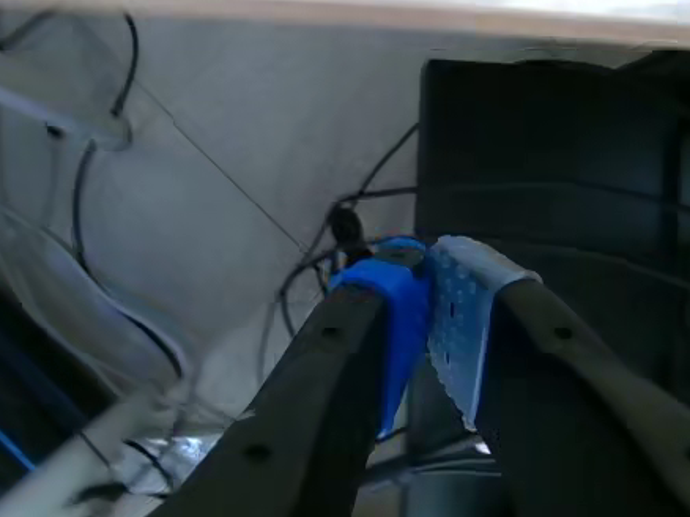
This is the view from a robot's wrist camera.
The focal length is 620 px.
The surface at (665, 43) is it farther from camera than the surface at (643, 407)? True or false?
true
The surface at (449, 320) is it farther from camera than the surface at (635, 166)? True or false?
false
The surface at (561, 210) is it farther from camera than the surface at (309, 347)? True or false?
true
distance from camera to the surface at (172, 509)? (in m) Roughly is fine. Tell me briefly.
Maybe 0.06 metres.
